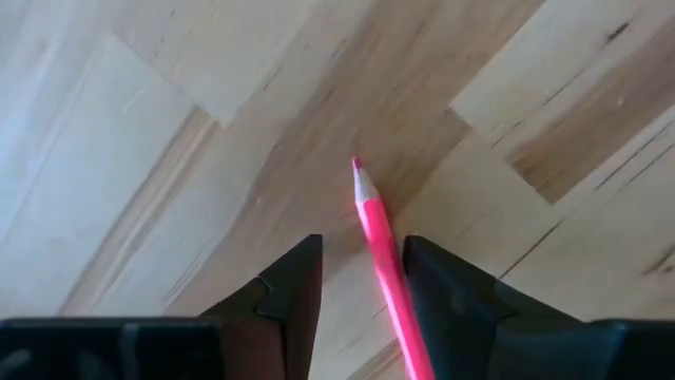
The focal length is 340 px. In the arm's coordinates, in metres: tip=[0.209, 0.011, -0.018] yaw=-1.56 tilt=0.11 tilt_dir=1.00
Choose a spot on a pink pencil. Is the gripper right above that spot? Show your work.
Pink pencil: pixel (382, 248)
Where the gripper would land: (371, 252)
Offset right in the picture ≈ 0.003 m
Offset up in the picture ≈ 0.005 m
Picture right, in the arm's axes = (cos(yaw), sin(yaw)) = (cos(-1.56), sin(-1.56)) = (0.011, -1.000)
Picture up, in the arm's axes = (-sin(yaw), cos(yaw)) = (1.000, 0.011)
Move = offset right · picture right + offset up · picture up = 0.003 · (0.011, -1.000) + 0.005 · (1.000, 0.011) = (0.005, -0.003) m
Target = tip + move = (0.209, 0.011) + (0.005, -0.003) = (0.214, 0.008) m
Distance to move = √(0.005² + (-0.003)²) = 0.006 m
Lined up (within 0.02 m)? 0.006 < 0.02, so yes
